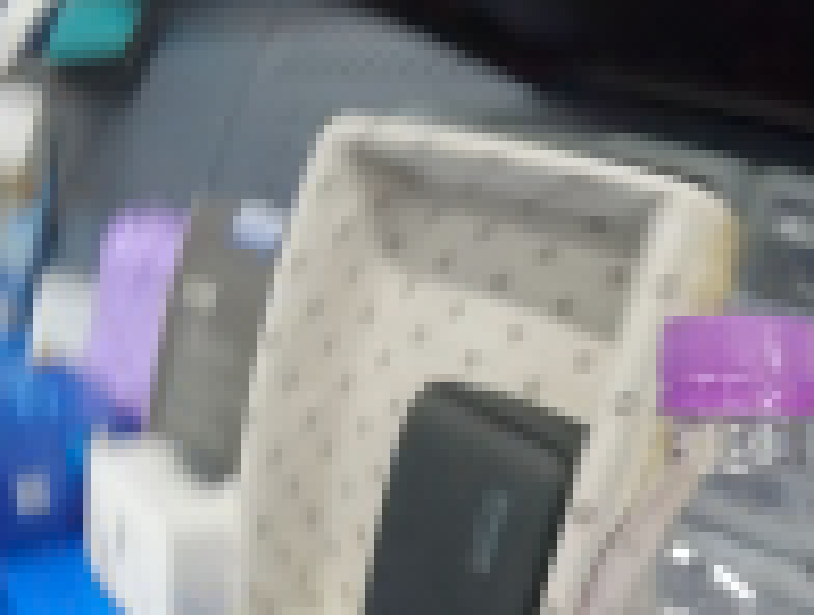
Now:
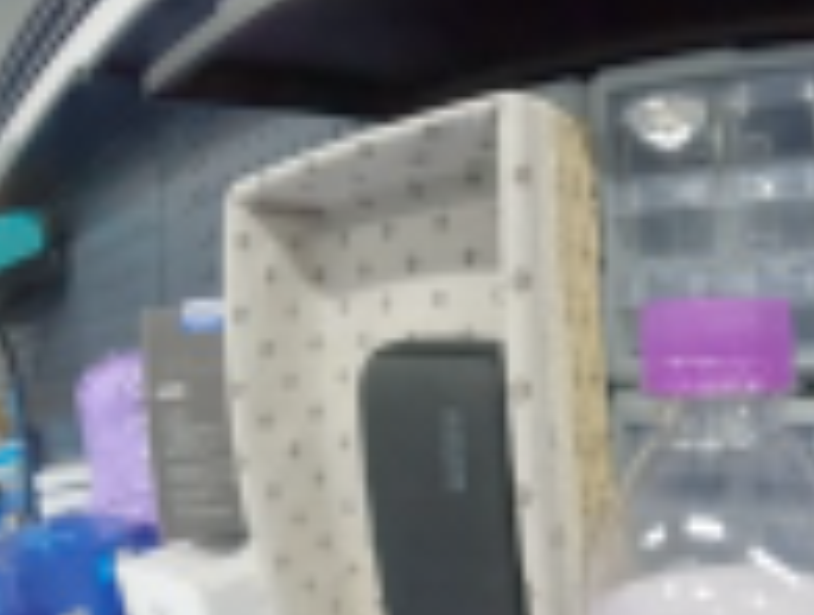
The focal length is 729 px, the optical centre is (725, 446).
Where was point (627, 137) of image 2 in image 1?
[778, 252]
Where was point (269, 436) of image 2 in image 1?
[289, 397]
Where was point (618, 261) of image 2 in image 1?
hidden
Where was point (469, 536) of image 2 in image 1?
[476, 614]
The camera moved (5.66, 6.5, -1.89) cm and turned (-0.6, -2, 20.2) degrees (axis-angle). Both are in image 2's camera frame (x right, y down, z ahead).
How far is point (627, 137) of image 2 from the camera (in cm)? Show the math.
Match in image 1: (778, 252)
Lens distortion: too large to triangulate
Depth by eye ≈ 37.7 cm
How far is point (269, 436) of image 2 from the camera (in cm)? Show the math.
Match in image 1: (289, 397)
Lens distortion: too large to triangulate
Depth by eye ≈ 42.0 cm
